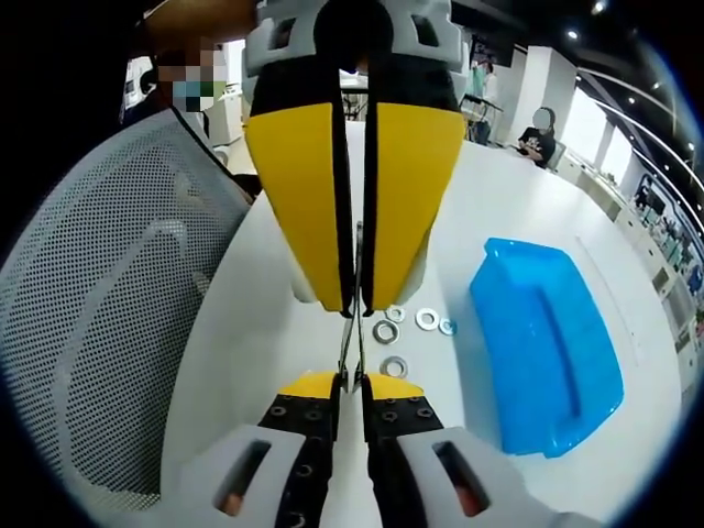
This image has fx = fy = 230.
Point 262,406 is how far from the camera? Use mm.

119 mm

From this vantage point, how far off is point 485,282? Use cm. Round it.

17 cm

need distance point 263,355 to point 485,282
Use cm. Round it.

18 cm

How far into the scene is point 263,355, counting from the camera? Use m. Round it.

0.14 m

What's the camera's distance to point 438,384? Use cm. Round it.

14 cm

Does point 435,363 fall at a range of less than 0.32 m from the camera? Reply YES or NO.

YES

